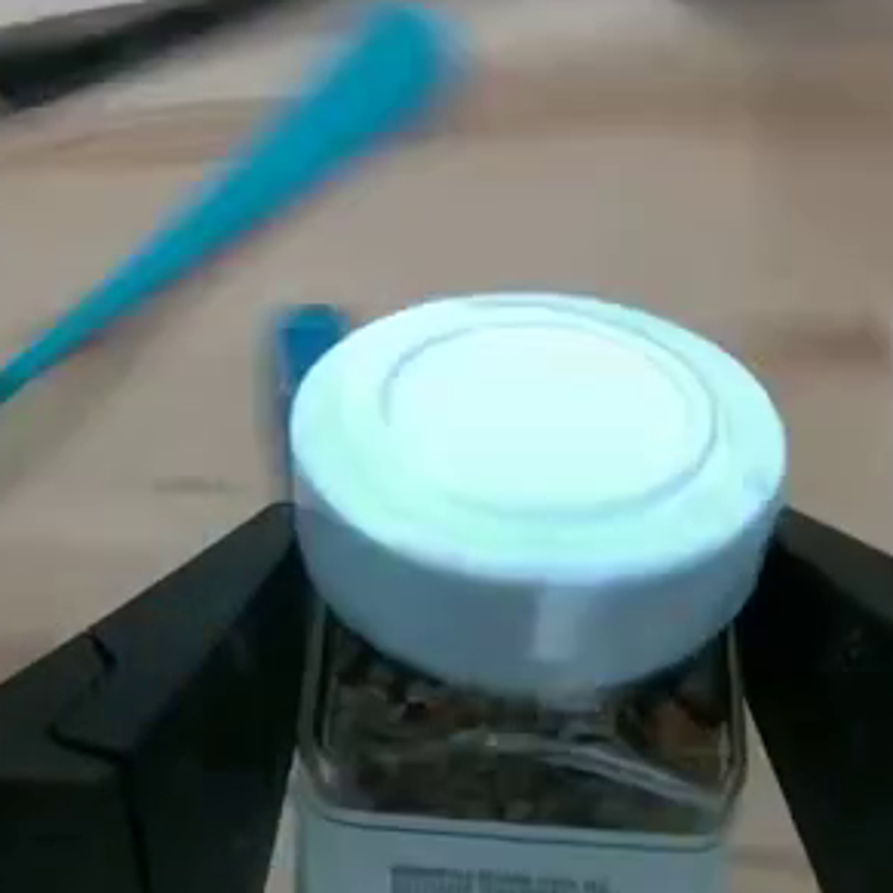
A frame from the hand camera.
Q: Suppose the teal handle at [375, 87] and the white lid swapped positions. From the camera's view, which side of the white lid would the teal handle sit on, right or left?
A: right
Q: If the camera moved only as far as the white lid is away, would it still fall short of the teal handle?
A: yes
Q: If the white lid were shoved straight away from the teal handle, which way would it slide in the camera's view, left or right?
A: right
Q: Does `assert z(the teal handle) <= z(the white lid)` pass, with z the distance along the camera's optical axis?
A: no
